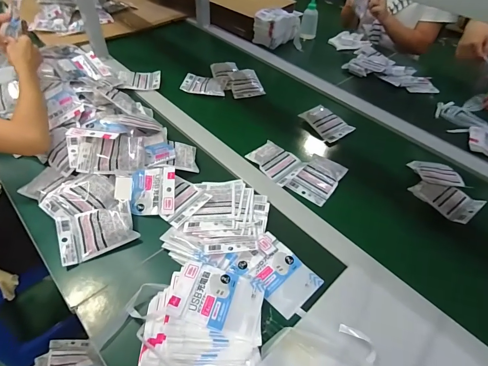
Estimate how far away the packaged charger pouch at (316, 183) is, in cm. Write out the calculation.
Edges: (329, 159), (303, 197)
Actual size ≈ 10.6 cm
Apparent size = √((329 - 303)² + (197 - 159)²) = 46 px
Focal length ≈ 310 px
Depth = focal length · actual size / apparent size = 310 · 10.6 / 46 = 71.4 cm
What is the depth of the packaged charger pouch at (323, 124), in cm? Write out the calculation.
Edges: (298, 115), (355, 129)
Actual size ≈ 16.5 cm
Apparent size = √((355 - 298)² + (129 - 115)²) = 59 px
Depth = focal length · actual size / apparent size = 310 · 16.5 / 59 = 86.7 cm
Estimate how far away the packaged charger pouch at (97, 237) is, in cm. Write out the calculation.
Edges: (59, 251), (140, 235)
Actual size ≈ 15.5 cm
Apparent size = √((140 - 59)² + (251 - 235)²) = 83 px
Depth = focal length · actual size / apparent size = 310 · 15.5 / 83 = 57.9 cm
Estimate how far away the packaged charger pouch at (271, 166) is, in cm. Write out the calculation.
Edges: (257, 147), (293, 177)
Actual size ≈ 11.4 cm
Apparent size = √((293 - 257)² + (177 - 147)²) = 47 px
Depth = focal length · actual size / apparent size = 310 · 11.4 / 47 = 75.2 cm
